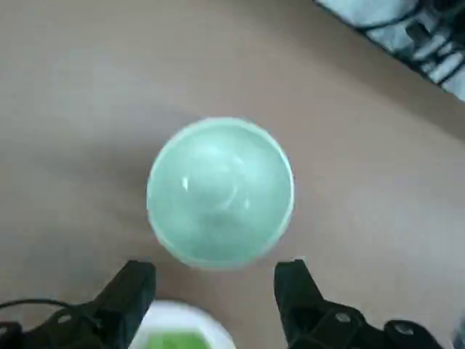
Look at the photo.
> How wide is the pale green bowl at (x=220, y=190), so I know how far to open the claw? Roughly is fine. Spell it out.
twelve centimetres
